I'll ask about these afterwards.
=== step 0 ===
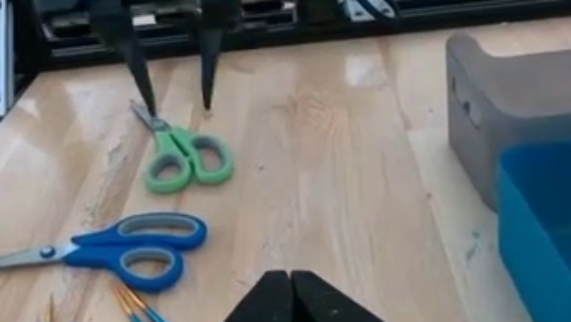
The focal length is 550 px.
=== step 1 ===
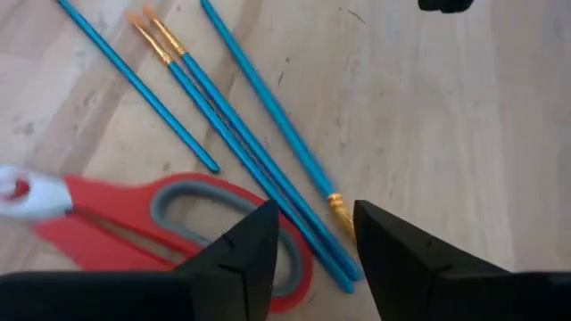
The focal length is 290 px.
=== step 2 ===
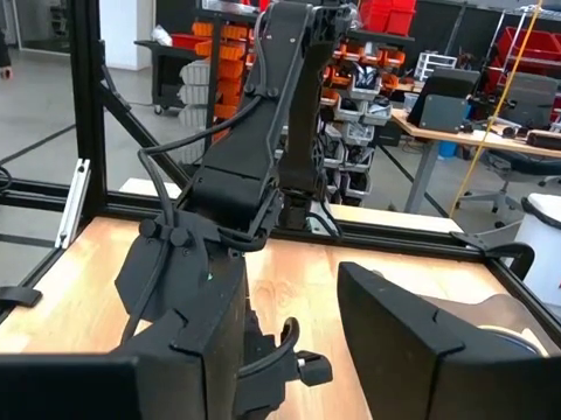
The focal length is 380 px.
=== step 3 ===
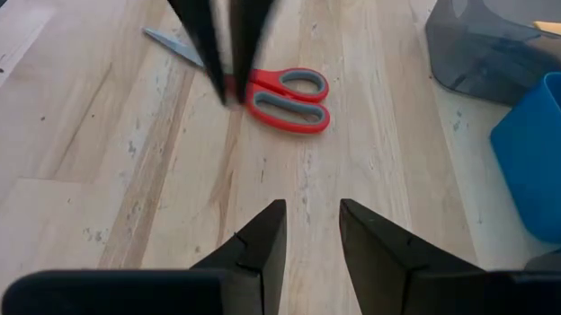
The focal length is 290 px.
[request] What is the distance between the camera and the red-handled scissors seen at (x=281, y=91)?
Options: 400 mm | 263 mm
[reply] 263 mm
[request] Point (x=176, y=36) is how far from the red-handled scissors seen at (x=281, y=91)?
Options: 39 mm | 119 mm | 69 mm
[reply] 119 mm
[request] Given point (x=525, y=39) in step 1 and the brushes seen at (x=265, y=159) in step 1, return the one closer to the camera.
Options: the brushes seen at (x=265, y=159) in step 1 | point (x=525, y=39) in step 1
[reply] the brushes seen at (x=265, y=159) in step 1
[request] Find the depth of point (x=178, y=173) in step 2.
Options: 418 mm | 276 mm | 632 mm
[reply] 632 mm
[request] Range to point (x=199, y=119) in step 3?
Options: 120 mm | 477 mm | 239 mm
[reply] 239 mm
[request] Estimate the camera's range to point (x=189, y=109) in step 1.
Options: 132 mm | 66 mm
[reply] 132 mm
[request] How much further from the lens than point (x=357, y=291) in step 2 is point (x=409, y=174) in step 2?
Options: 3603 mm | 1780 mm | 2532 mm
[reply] 3603 mm
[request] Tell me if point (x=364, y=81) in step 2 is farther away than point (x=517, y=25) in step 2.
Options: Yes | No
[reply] No
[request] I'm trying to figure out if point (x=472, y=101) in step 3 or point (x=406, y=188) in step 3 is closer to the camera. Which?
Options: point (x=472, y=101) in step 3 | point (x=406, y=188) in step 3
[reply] point (x=406, y=188) in step 3
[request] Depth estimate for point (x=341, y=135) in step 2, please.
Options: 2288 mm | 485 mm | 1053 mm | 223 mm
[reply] 2288 mm
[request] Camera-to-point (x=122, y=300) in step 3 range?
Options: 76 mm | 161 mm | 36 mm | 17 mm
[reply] 36 mm
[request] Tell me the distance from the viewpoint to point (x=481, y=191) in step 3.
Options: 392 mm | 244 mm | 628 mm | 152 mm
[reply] 244 mm
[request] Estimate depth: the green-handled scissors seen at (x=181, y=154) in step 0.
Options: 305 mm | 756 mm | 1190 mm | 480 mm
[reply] 480 mm
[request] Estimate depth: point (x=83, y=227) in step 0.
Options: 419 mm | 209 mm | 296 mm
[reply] 419 mm
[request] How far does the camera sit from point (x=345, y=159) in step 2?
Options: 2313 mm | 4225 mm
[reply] 2313 mm
